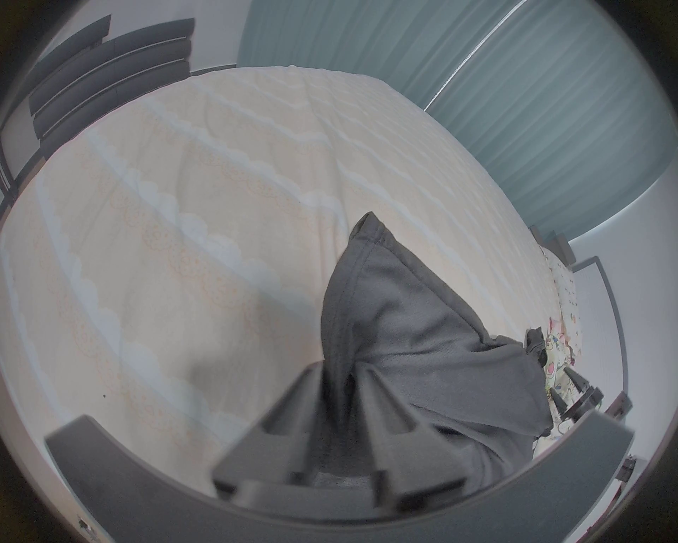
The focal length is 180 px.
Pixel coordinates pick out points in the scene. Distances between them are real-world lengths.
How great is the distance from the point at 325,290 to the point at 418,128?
570mm

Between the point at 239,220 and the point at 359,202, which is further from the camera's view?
the point at 359,202

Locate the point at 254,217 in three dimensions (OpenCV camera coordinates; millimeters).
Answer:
(-56, -36, 114)

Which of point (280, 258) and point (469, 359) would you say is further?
point (469, 359)

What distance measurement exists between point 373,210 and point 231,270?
12.8cm

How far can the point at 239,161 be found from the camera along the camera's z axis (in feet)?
0.420

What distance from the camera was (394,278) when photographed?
0.147 metres

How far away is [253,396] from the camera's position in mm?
76

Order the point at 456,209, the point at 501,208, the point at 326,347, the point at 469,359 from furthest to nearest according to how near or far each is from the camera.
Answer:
the point at 501,208 > the point at 456,209 > the point at 469,359 > the point at 326,347

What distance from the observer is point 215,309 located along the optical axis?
0.084m

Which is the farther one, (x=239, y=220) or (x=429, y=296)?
(x=429, y=296)

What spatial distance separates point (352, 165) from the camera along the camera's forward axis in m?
0.183

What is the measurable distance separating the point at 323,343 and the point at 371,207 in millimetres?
126

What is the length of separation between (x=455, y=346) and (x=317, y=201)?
0.601 feet

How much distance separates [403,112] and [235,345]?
699mm

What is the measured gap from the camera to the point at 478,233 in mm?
270

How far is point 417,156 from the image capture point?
0.947 ft

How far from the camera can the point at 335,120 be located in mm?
221

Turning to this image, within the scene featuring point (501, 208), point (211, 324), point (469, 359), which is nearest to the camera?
point (211, 324)

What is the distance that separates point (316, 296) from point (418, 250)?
0.382ft

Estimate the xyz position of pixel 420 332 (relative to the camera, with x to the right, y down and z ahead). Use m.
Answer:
(0.067, 0.050, 0.139)

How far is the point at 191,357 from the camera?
70 millimetres

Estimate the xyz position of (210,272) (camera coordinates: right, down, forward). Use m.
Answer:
(-0.071, 0.001, 0.090)
